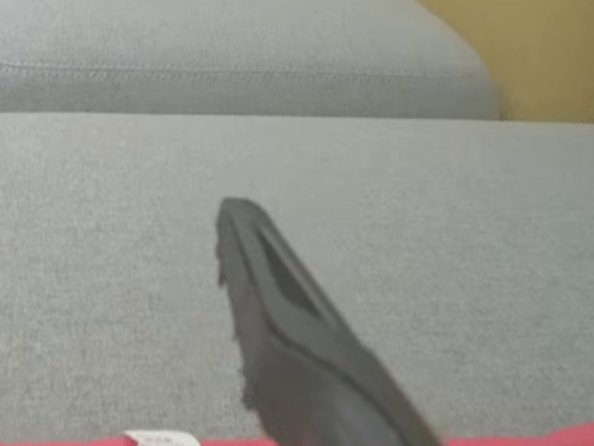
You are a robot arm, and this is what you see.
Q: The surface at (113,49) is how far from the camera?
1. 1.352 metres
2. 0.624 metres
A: 2.
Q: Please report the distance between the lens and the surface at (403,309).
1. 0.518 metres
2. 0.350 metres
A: 2.
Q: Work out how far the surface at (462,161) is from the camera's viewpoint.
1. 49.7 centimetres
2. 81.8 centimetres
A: 1.
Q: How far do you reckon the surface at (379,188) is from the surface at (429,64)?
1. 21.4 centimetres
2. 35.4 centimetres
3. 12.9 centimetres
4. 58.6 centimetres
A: 2.
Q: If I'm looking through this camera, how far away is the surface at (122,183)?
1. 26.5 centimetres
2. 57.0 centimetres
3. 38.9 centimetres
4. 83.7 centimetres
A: 3.
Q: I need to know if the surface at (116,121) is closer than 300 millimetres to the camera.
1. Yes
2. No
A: 2.
